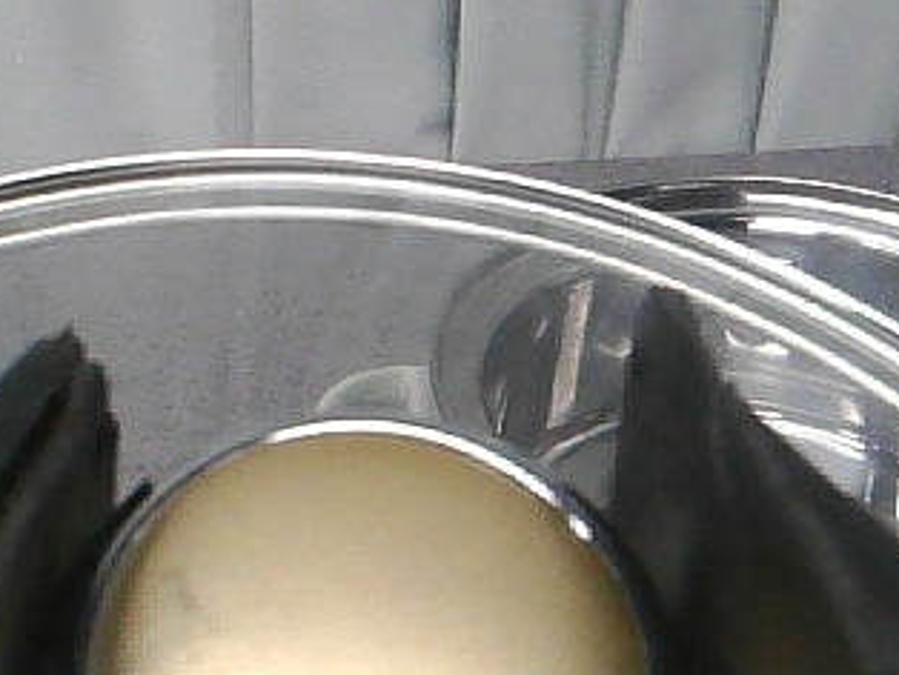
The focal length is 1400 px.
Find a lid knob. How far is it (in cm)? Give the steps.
Pixel: (379, 662)
Opposite edges: (84, 652), (665, 652)
Span in the image = 665 - 84 = 581 px
Actual span: about 4.0 cm
Distance = focal length * actual span / span in the image = 1400 * 4.0 / 581 = 9.6 cm
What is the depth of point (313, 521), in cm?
10.2
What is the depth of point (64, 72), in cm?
76.7
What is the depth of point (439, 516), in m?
0.103
